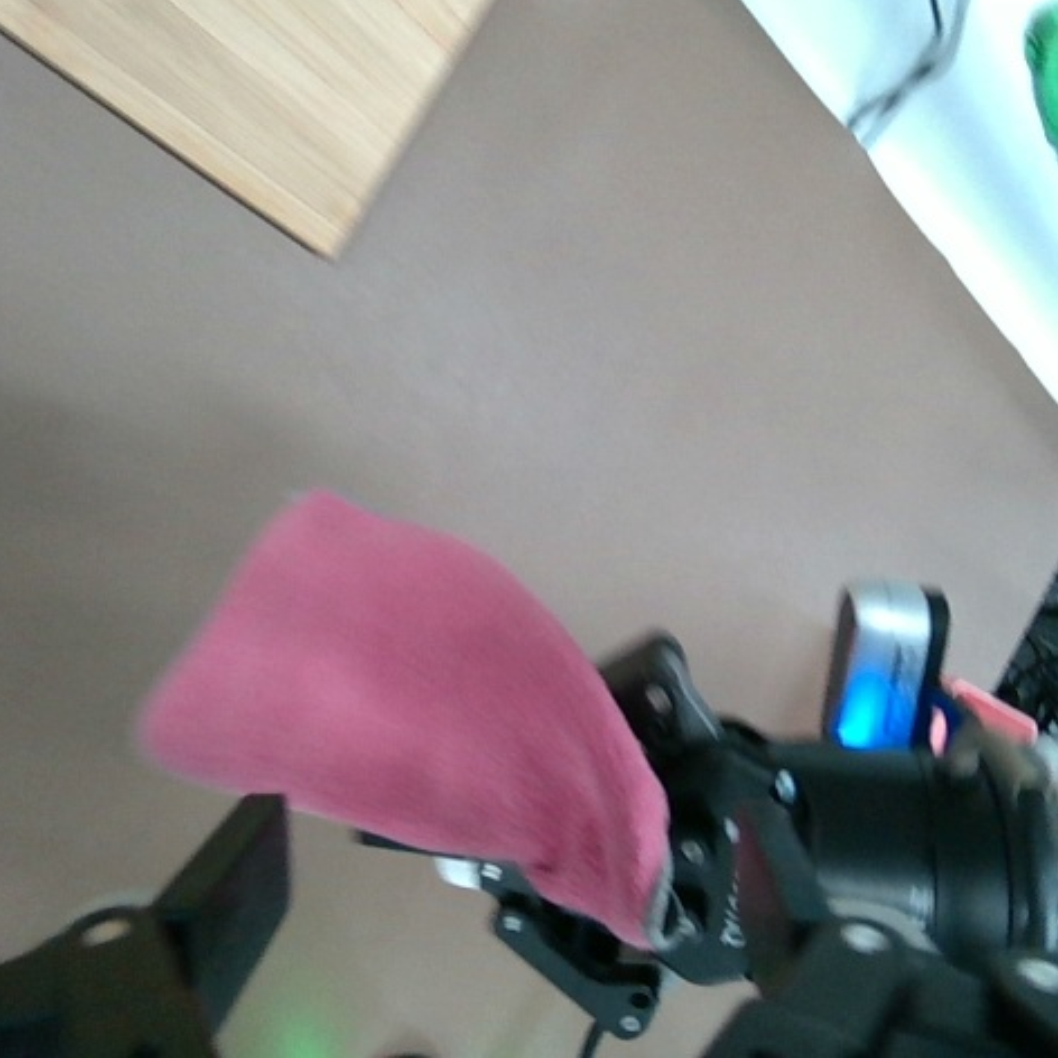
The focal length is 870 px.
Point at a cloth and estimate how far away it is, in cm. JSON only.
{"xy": [404, 700], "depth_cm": 19.5}
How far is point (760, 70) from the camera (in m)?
0.710
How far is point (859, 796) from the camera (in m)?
0.221
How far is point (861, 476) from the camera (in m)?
0.934
